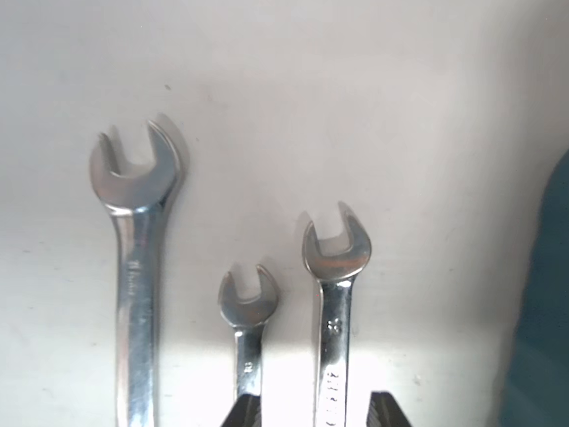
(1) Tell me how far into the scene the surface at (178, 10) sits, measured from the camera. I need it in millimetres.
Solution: 139 mm
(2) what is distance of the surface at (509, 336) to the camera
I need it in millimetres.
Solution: 128 mm
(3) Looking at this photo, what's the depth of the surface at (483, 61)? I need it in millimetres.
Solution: 130 mm
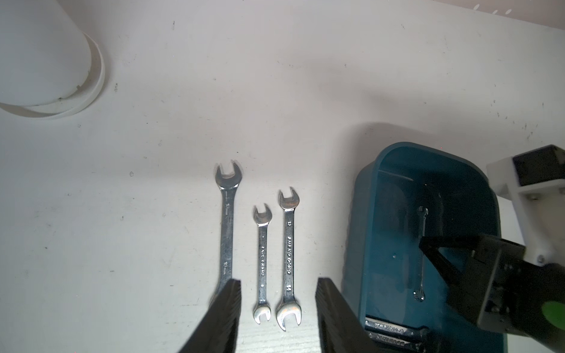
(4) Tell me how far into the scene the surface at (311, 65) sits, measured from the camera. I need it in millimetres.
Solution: 315 mm
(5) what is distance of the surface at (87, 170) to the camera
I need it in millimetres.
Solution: 232 mm
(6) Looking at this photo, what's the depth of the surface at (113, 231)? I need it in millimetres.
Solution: 225 mm
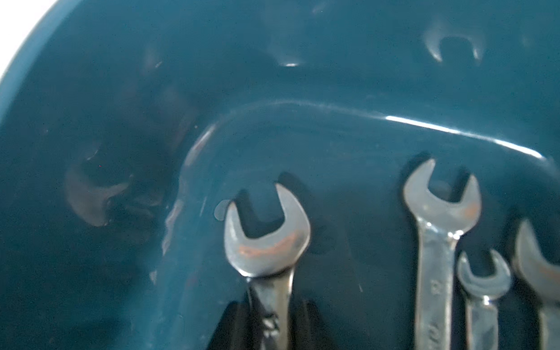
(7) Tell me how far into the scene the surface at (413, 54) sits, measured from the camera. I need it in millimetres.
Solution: 85 mm
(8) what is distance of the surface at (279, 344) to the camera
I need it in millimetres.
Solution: 77 mm
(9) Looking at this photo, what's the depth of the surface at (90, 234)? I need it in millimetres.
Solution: 86 mm
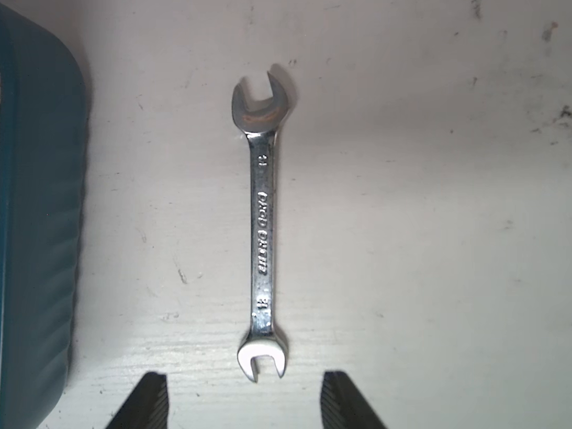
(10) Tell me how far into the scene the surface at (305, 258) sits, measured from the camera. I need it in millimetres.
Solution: 187 mm
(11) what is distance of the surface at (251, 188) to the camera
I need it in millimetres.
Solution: 181 mm
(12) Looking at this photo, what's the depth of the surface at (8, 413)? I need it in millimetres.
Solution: 146 mm
